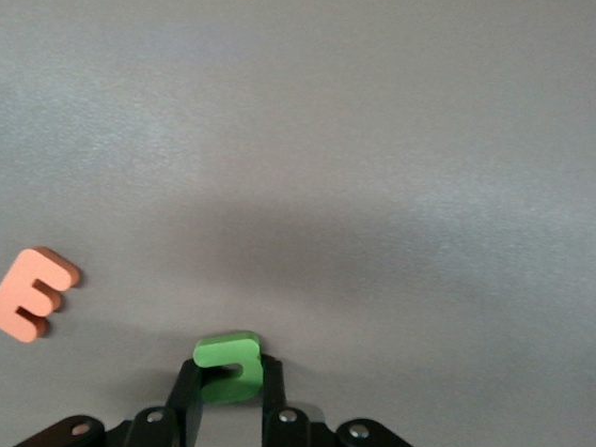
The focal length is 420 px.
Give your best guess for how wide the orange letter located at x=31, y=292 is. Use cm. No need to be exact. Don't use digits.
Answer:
two centimetres
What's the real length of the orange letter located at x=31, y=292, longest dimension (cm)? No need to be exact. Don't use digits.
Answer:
three centimetres
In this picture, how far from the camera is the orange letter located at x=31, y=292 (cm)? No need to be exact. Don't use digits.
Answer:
fourteen centimetres
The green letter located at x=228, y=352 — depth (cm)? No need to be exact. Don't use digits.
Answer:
fifteen centimetres
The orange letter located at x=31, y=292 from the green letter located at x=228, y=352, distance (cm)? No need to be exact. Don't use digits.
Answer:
seven centimetres
